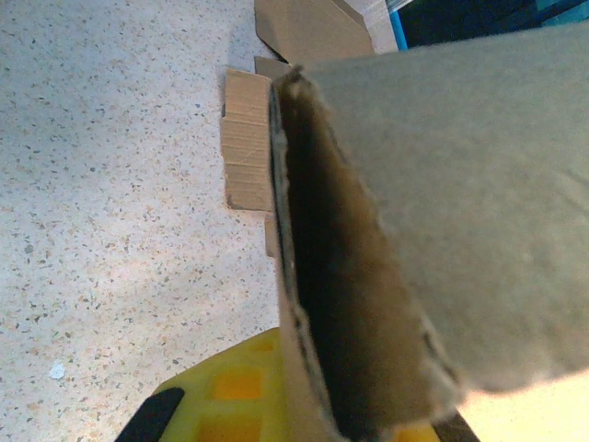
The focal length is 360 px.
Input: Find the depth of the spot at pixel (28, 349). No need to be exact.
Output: Looks like 194 millimetres.
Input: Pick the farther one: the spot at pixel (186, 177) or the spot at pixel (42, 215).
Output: That's the spot at pixel (186, 177).
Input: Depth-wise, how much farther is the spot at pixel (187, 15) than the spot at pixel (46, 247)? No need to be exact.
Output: 111 millimetres, approximately.
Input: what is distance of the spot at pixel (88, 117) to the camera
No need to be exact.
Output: 240 millimetres or so.
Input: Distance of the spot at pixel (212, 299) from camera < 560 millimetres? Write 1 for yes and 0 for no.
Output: 1
